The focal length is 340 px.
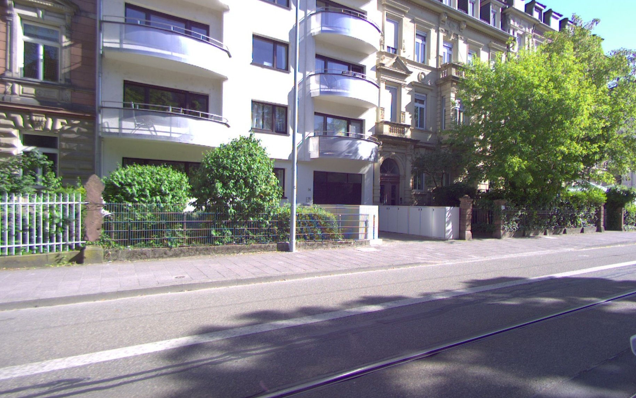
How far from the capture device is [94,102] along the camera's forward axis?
12451 mm

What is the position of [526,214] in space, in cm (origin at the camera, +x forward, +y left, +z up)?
(1727, -1041, -72)

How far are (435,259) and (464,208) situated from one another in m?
5.62

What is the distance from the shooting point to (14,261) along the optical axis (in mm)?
6942

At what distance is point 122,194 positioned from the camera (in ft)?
34.8

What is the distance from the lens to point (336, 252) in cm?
936

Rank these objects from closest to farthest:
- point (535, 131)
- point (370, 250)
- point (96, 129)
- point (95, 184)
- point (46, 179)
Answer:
point (95, 184) < point (370, 250) < point (46, 179) < point (96, 129) < point (535, 131)

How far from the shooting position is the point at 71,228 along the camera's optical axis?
7.54 m

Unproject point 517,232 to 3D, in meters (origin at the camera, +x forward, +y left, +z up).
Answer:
(16.58, -9.58, -1.55)

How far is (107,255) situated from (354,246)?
6628 mm

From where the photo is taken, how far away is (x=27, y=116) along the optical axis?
1150 cm

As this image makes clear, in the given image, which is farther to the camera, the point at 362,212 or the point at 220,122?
the point at 220,122

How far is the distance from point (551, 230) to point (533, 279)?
1384 centimetres

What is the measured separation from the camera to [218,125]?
45.9ft

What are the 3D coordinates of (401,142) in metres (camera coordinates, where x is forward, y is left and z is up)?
(20.43, -4.95, 3.20)

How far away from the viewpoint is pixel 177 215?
29.7 feet

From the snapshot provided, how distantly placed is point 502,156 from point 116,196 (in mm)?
15218

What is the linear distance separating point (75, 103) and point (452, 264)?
13543 millimetres

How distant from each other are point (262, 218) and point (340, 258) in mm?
2638

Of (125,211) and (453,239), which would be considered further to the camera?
(453,239)

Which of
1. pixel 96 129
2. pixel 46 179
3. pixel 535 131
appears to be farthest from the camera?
pixel 535 131

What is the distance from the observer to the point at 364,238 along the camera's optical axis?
1165 centimetres
